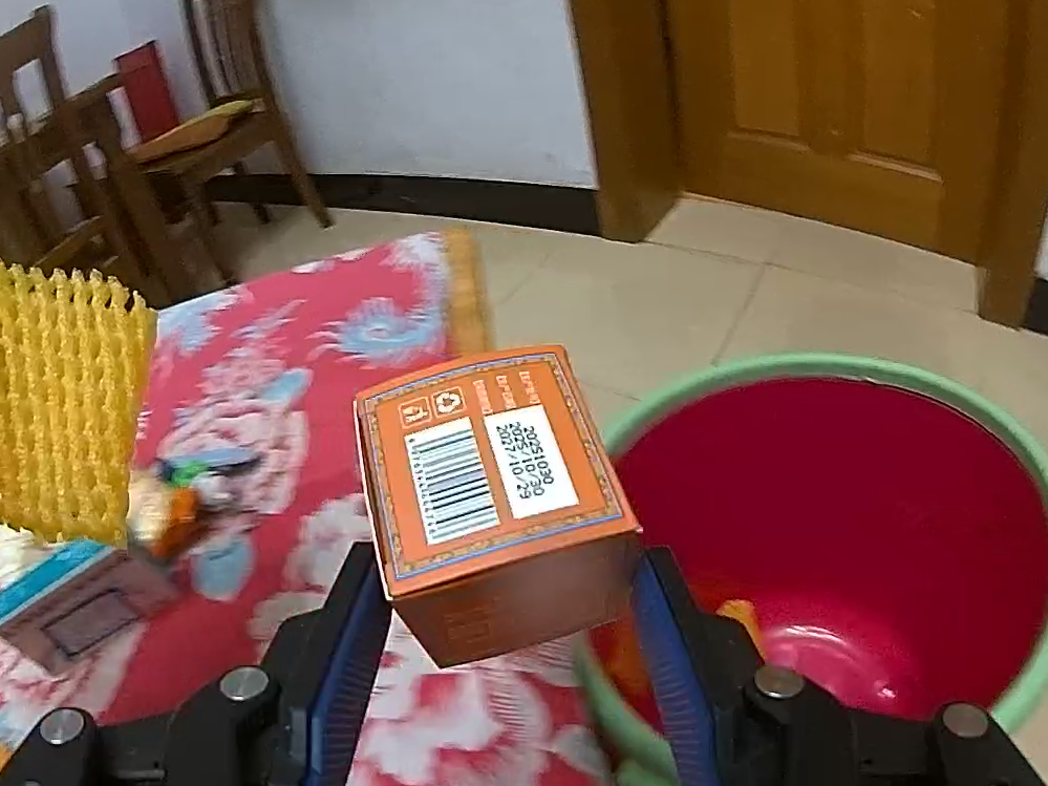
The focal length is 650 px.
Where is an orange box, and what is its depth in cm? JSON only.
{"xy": [500, 516], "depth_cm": 10.4}
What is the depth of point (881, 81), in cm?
108.2
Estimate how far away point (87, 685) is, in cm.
23.0
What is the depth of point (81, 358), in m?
0.156
